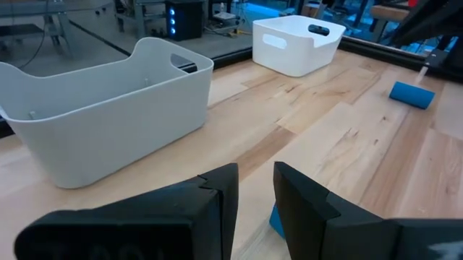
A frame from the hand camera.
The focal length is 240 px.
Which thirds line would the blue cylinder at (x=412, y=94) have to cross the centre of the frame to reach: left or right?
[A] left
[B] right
[A]
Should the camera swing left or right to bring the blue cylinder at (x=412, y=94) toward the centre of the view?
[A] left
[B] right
[B]
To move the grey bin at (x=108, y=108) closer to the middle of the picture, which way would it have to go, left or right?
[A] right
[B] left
[A]
